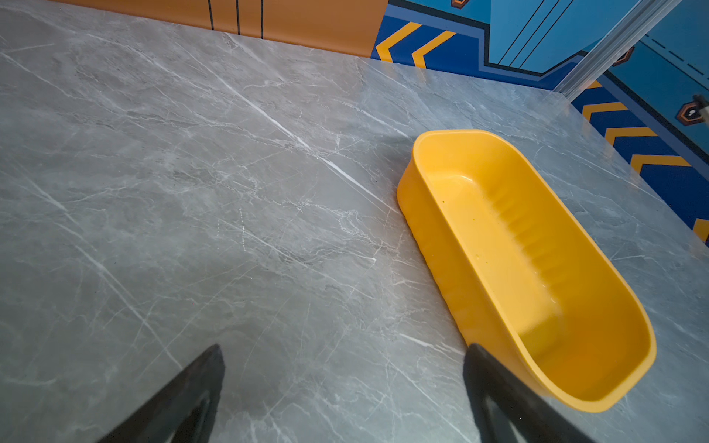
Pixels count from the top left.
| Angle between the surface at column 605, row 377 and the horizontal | 84° |
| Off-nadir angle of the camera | 37° |
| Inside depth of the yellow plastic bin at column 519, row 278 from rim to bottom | 60 millimeters |
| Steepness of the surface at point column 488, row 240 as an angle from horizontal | 1° |
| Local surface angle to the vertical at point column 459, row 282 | 4° |
